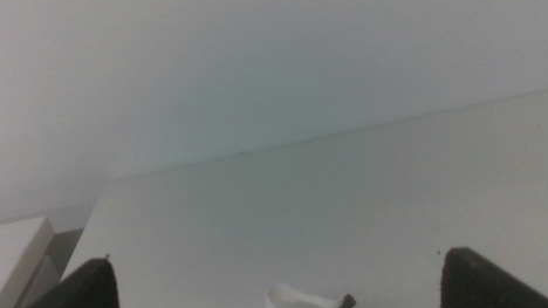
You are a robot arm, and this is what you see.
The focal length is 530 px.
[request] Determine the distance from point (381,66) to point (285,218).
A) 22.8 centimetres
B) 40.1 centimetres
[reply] A
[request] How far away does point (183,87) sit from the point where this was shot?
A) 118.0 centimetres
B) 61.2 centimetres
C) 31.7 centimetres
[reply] B
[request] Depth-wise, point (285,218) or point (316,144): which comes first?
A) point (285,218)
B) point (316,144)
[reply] A
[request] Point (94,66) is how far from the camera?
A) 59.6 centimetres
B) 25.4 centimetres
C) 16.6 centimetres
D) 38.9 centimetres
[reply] A
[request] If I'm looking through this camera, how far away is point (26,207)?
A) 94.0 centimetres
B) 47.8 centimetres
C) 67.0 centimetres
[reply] C
